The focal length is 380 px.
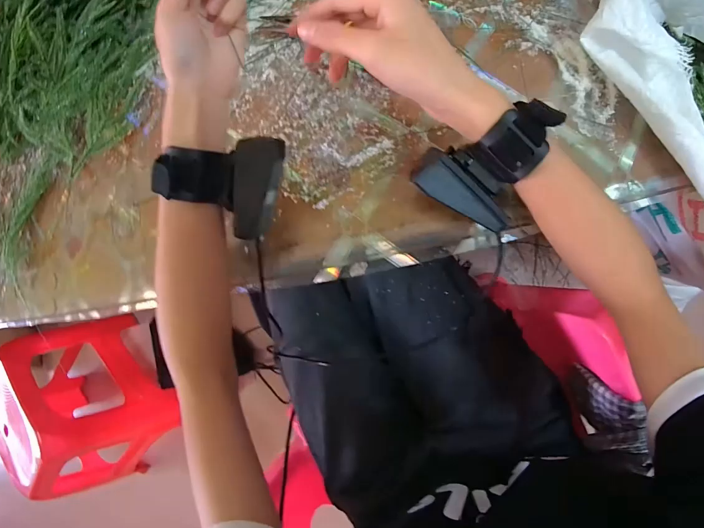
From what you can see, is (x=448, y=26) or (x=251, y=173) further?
(x=448, y=26)

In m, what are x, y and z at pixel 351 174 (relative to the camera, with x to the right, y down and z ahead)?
(-0.001, -0.070, 0.293)

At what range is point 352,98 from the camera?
0.969 ft

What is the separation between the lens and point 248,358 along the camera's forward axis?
2.794ft

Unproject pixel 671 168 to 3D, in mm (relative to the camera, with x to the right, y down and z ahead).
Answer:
(282, -79, 242)

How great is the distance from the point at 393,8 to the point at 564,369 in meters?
0.471

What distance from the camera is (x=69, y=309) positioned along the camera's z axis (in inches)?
14.03

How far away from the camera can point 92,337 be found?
0.806m

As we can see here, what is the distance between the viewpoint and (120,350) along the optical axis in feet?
2.535

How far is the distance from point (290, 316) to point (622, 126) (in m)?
0.385

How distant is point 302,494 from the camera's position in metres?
0.462

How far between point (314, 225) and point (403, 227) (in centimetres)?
7.0

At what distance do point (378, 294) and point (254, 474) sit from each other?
0.229 m

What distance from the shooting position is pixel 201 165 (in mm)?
233

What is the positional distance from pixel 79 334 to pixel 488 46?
1080mm

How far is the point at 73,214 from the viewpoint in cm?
35.3

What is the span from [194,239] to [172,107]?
90 millimetres

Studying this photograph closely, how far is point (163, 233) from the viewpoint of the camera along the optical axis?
0.806 feet

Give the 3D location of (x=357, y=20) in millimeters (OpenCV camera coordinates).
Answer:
(0, -157, 212)
